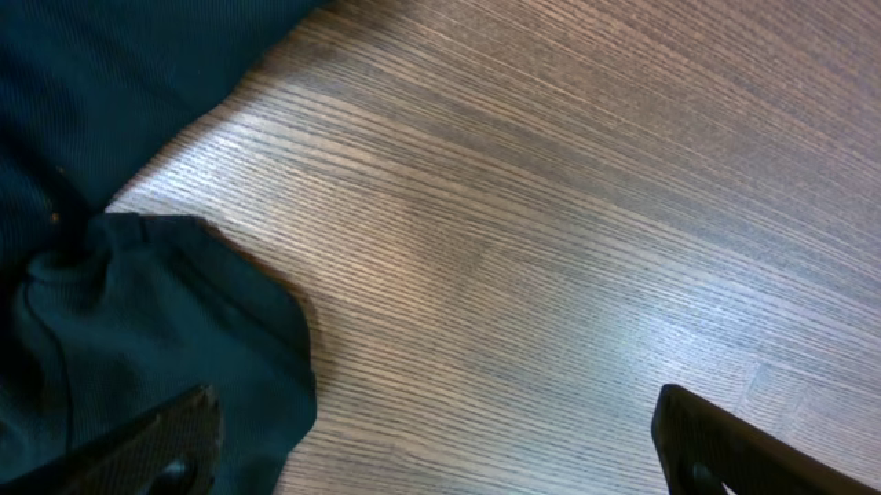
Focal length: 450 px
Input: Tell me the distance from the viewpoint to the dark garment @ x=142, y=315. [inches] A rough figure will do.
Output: 5in
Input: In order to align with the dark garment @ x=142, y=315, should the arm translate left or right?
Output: left
